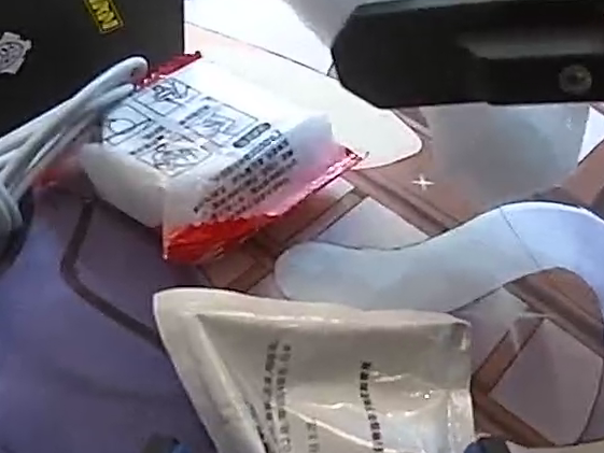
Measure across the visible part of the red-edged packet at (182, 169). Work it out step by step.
Real size ≈ 5.2 cm
Edge pixels: (122, 211), (285, 99)
Size in the image = √((285 − 122)² + (211 − 99)²) = 198 px
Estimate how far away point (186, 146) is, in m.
0.158
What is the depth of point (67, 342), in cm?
14.8
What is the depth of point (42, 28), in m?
0.162
